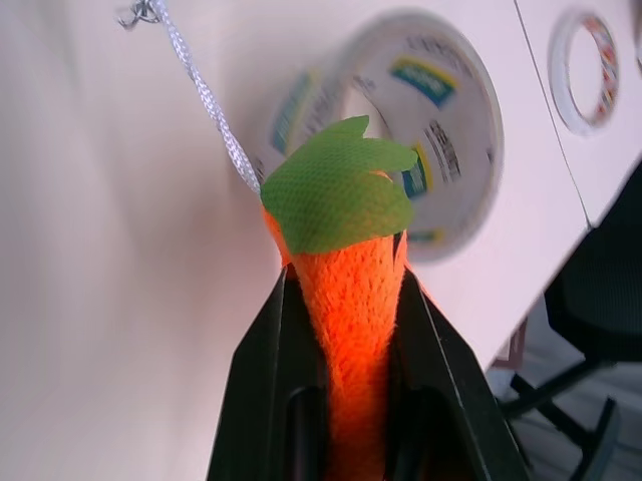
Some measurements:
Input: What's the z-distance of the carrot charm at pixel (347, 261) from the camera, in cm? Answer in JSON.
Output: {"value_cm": 6.0}
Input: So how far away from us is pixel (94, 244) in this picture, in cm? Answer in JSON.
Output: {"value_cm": 13.9}
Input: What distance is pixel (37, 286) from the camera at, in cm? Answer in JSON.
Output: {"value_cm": 13.2}
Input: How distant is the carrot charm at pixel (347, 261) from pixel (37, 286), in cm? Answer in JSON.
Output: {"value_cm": 12.2}
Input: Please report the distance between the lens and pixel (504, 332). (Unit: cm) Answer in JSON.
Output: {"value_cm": 27.2}
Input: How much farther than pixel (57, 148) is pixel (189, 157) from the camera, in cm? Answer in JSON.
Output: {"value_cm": 2.1}
